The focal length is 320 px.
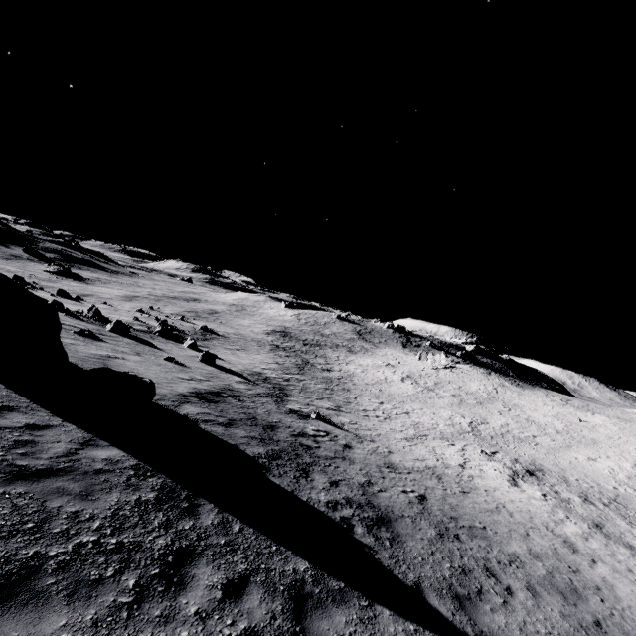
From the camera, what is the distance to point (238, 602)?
196 inches

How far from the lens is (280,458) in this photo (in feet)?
36.6

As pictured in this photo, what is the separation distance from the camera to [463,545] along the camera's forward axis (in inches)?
381

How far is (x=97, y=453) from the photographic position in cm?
724

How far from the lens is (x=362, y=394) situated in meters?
37.9

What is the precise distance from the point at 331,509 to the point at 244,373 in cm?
2184

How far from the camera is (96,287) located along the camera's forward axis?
7456 centimetres

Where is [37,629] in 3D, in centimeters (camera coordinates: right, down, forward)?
(-321, 356, 363)

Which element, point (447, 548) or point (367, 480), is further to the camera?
point (367, 480)

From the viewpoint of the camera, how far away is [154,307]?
65.4 m

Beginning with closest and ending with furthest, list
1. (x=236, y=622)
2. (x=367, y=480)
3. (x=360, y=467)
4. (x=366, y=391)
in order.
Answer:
(x=236, y=622) < (x=367, y=480) < (x=360, y=467) < (x=366, y=391)

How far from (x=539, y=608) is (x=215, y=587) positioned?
8.11 m

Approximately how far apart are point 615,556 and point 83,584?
1740 cm

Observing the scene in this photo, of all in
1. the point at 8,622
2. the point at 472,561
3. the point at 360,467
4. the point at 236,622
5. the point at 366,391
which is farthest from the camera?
the point at 366,391

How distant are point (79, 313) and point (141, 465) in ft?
105

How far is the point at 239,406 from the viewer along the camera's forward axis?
15992 millimetres

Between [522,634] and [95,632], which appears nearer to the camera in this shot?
[95,632]

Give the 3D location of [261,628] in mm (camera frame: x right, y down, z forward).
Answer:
(-832, 4604, 4715)

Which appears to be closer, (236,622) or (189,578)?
(236,622)

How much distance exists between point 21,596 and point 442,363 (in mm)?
64139

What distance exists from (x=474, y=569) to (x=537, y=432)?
30022 millimetres

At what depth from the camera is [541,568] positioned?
9734 mm

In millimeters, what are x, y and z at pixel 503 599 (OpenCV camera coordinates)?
(4499, 6838, 7719)
